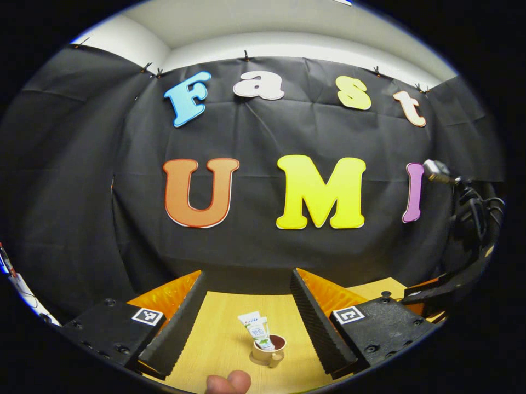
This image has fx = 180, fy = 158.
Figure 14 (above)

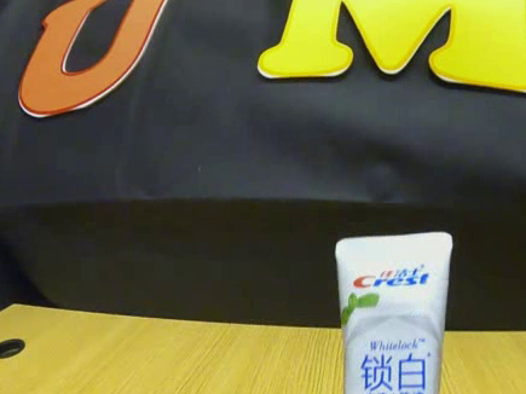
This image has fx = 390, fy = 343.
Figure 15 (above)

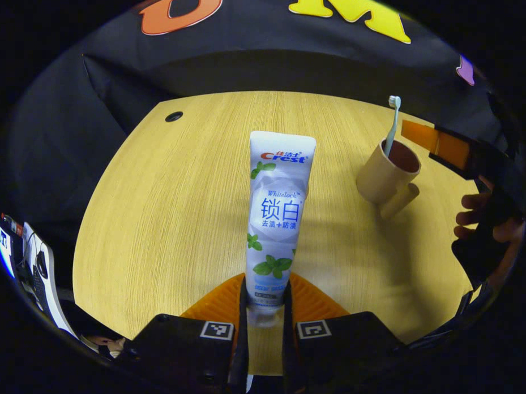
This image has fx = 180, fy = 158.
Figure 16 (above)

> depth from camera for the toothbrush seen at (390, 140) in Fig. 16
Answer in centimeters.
19.2 cm
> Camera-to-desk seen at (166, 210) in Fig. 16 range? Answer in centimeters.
25.4 cm
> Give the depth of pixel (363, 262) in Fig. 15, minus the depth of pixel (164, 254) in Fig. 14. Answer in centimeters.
-48.0 cm
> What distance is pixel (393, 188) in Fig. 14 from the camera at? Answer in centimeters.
60.3 cm
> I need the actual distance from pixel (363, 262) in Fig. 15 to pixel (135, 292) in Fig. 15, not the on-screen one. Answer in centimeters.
49.5 cm
